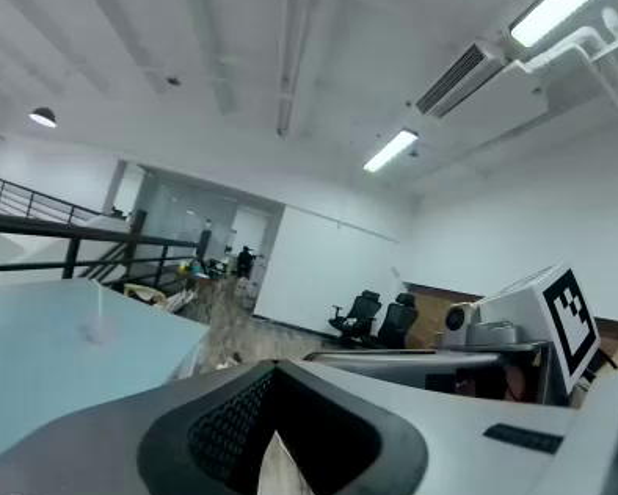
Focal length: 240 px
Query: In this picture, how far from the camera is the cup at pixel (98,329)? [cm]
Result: about 55.5 cm
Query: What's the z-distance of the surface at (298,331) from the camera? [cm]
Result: about 419.5 cm
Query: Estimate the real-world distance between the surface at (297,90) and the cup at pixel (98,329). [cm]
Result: about 336.0 cm
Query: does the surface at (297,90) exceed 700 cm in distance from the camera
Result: no
